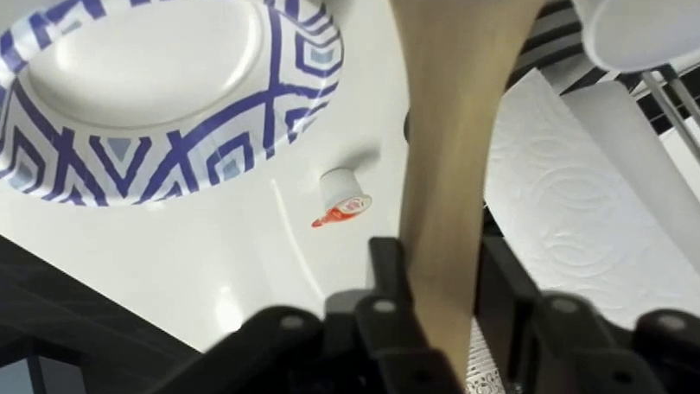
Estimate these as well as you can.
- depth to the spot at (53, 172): 27.1cm
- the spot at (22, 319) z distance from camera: 274.2cm
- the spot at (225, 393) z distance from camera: 9.6cm
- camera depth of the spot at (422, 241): 16.5cm
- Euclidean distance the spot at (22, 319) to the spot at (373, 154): 277.7cm
